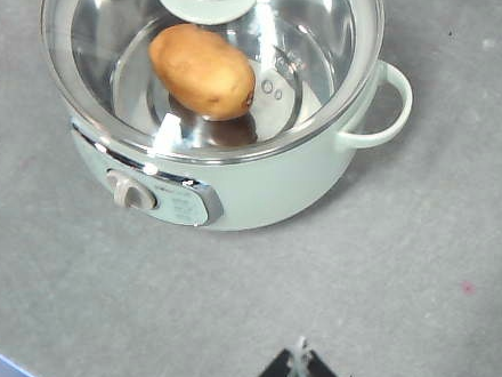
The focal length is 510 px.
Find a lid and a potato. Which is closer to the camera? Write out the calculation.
Lid: pixel (309, 42), depth ~ 45.0 cm
Potato: pixel (208, 74), depth ~ 38.4 cm
Comparison: 38.4 < 45.0
Closer to the camera: potato
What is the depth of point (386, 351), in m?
0.435
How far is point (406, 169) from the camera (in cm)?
48.8
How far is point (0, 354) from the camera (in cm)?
41.7
